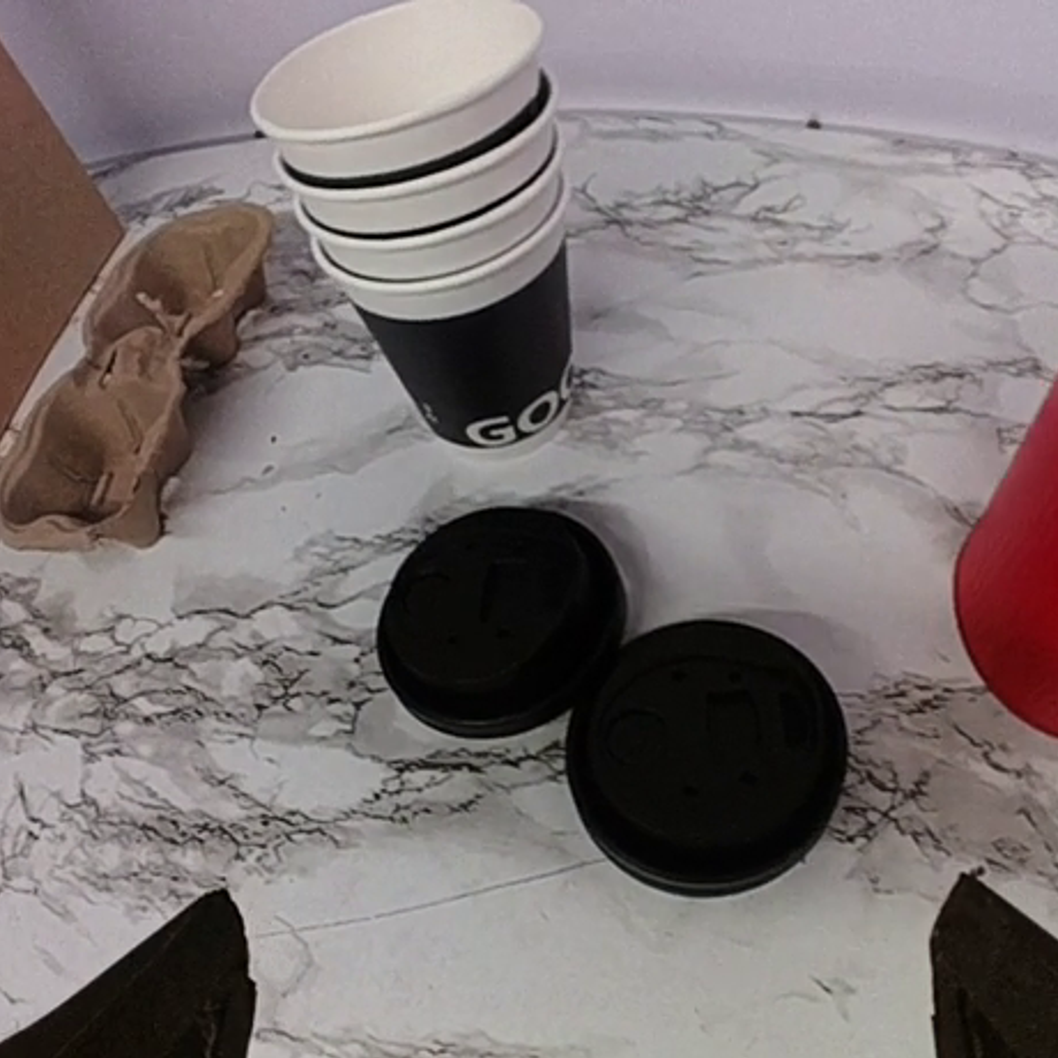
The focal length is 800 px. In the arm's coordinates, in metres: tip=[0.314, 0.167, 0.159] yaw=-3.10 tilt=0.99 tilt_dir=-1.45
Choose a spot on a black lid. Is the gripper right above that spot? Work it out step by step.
Black lid: at (707, 753)
Going straight down, the gripper lands at: (648, 959)
Offset right in the image ≈ 0.020 m
Offset up in the image ≈ 0.059 m
Image right, in the arm's axes = (cos(yaw), sin(yaw)) = (cos(-3.10), sin(-3.10)) = (-0.999, -0.042)
Image up, in the arm's axes = (-sin(yaw), cos(yaw)) = (0.042, -0.999)
Move = offset right × image right + offset up × image up = 0.020 × (-0.999, -0.042) + 0.059 × (0.042, -0.999) = (-0.018, -0.060) m
New position = tip + move = (0.314, 0.167) + (-0.018, -0.060) = (0.296, 0.107) m
Length of the move = √((-0.018)² + (-0.060)²) = 0.063 m
Lined up (within 0.02 m)? 0.063 ≥ 0.02, so no
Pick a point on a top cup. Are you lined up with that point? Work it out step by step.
Top cup: at (410, 81)
Going straight down, the gripper lands at: (648, 959)
Offset right in the image ≈ -0.060 m
Offset up in the image ≈ 0.254 m
Image right, in the arm's axes = (cos(yaw), sin(yaw)) = (cos(-3.10), sin(-3.10)) = (-0.999, -0.042)
Image up, in the arm's axes = (-sin(yaw), cos(yaw)) = (0.042, -0.999)
Move = offset right × image right + offset up × image up = -0.060 × (-0.999, -0.042) + 0.254 × (0.042, -0.999) = (0.071, -0.251) m
New position = tip + move = (0.314, 0.167) + (0.071, -0.251) = (0.385, -0.084) m
Length of the move = √(0.071² + (-0.251)²) = 0.261 m
Lined up (within 0.02 m)? 0.261 ≥ 0.02, so no
